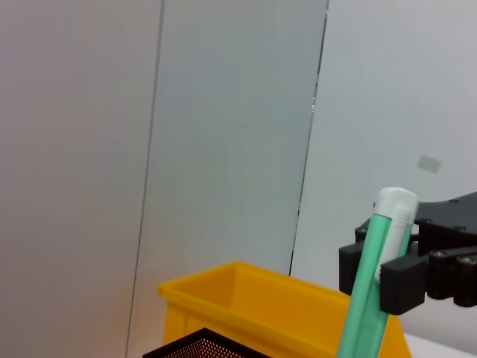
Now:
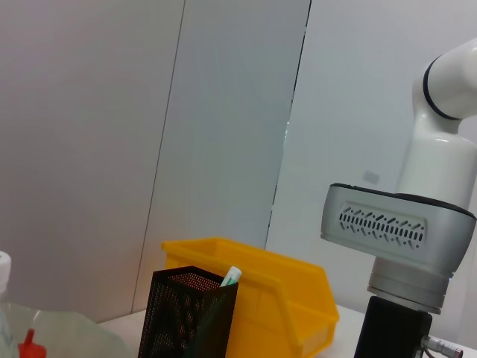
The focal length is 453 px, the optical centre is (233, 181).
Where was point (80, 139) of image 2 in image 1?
[19, 144]
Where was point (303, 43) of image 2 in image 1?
out of view
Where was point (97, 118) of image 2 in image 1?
[45, 109]
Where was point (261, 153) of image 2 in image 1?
[284, 142]
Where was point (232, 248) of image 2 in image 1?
[257, 278]
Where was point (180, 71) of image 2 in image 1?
[173, 35]
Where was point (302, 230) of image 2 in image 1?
[339, 235]
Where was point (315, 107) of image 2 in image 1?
[349, 79]
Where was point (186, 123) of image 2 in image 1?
[186, 109]
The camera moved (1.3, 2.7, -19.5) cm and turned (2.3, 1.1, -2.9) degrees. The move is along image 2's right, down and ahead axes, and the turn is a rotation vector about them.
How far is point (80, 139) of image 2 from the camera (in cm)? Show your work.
In image 1: (19, 144)
Lens distortion: small
Corrected for the turn = (19, 144) rotated by (-2.3, -1.1, 2.9) degrees = (11, 151)
Disparity in x = 11 − 80 = -69 px
Pixels from centre = 11 − 233 = -222 px
Depth = (focal length × move right − pixels from centre × move ahead) ÷ disparity = (453 × 1.3 − (-222) × (-19.5)) ÷ (-69) = (588.9 − 4329) ÷ (-69) = -3740.1 ÷ (-69) = 54.2 cm
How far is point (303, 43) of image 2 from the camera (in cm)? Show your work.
In image 1: out of view, so can't triangulate
Estimated depth ≈ 101.1 cm
